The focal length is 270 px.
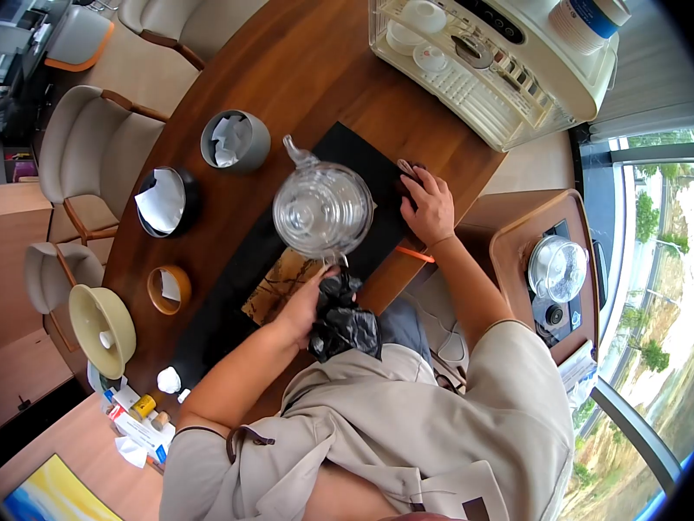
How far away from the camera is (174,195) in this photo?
1.917ft

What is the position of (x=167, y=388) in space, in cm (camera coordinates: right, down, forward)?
(-53.9, 39.5, 61.3)

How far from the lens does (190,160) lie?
1.890 ft

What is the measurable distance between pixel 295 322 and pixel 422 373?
0.308m

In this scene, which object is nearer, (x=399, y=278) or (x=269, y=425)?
(x=269, y=425)

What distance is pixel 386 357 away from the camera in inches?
19.62

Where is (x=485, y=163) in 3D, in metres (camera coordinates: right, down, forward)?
(0.319, -0.219, 0.524)

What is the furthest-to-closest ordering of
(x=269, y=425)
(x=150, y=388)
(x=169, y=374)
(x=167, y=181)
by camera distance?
1. (x=150, y=388)
2. (x=169, y=374)
3. (x=167, y=181)
4. (x=269, y=425)

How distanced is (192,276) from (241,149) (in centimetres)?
33.9

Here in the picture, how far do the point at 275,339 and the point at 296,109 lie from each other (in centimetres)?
49.4

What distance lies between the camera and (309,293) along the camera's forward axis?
0.333m

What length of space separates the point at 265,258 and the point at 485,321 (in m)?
0.453

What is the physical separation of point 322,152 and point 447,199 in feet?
0.861

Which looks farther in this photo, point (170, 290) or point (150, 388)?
point (150, 388)

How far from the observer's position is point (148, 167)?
587mm

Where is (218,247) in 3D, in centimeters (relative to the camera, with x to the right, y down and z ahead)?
(-30.8, -3.0, 58.9)

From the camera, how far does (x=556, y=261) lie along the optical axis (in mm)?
515

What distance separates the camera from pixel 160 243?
0.616 m

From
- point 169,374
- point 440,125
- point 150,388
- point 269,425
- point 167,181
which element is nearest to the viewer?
point 269,425

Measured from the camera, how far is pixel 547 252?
545mm

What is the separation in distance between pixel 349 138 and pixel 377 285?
310 millimetres

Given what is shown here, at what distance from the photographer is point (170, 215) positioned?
57.3cm
